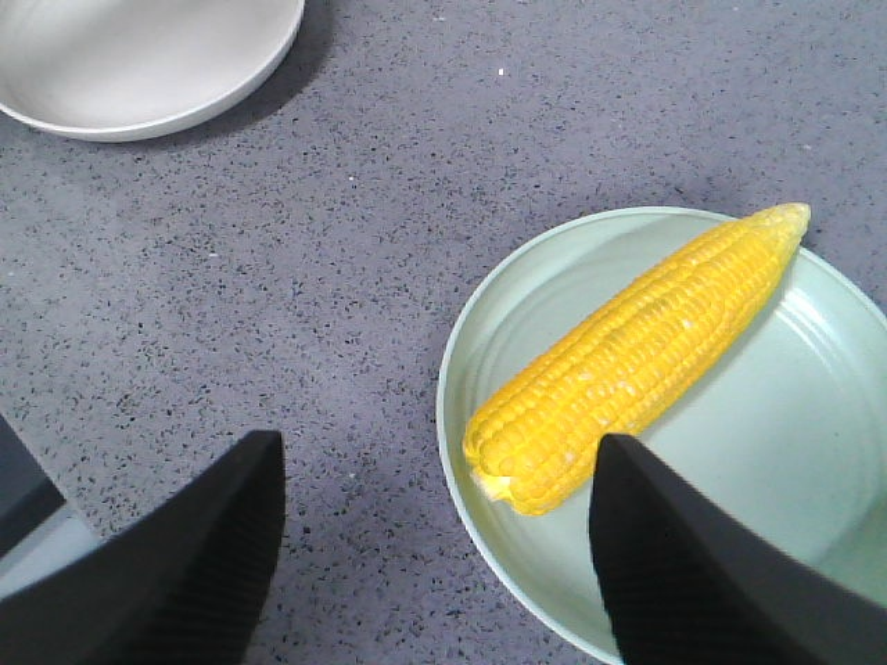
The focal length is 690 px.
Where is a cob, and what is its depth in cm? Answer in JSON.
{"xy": [624, 366], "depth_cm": 25.8}
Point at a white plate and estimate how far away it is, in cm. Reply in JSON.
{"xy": [778, 435], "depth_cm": 28.9}
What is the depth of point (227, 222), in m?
0.35
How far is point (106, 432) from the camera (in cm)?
30.5
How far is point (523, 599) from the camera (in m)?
0.24
